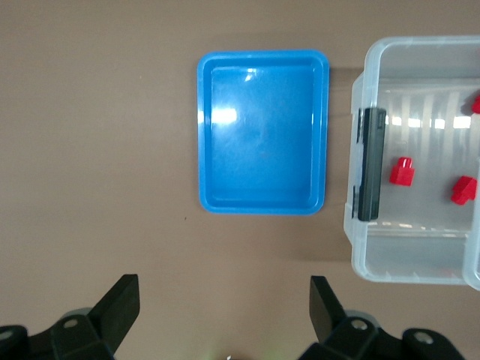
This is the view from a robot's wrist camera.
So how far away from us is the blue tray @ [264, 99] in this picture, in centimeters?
Roughly 61 cm
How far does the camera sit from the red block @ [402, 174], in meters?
Roughly 0.58 m
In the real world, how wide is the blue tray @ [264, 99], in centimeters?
Roughly 27 cm
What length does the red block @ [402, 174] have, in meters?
Roughly 0.06 m
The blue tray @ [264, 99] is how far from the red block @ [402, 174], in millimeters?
Roughly 319 mm
